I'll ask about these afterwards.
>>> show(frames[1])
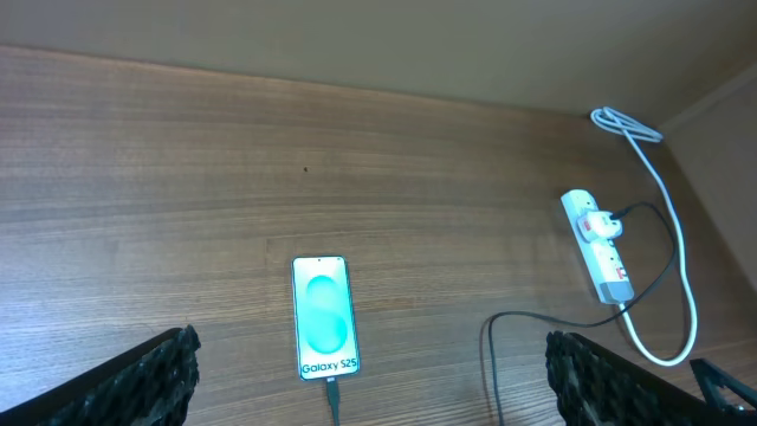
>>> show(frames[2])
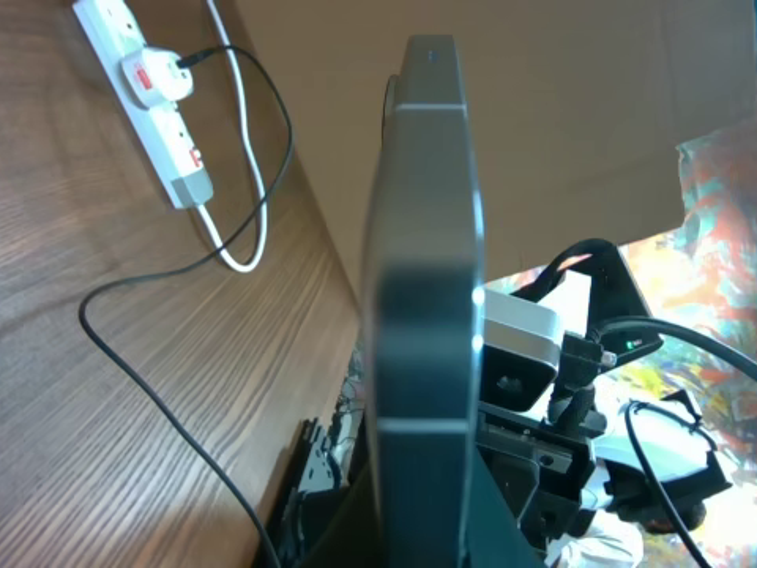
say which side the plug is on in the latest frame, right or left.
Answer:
Left
